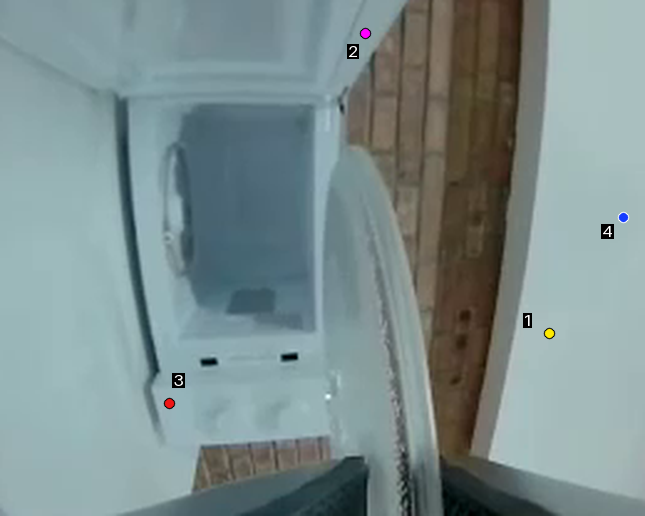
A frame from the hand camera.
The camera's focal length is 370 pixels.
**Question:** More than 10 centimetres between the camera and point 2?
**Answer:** yes

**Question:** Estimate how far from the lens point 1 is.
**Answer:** I'd say 78.7 centimetres.

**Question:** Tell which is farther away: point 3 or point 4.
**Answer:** The farther one is point 4.

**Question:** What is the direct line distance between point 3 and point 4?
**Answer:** Straight line: 99.2 centimetres.

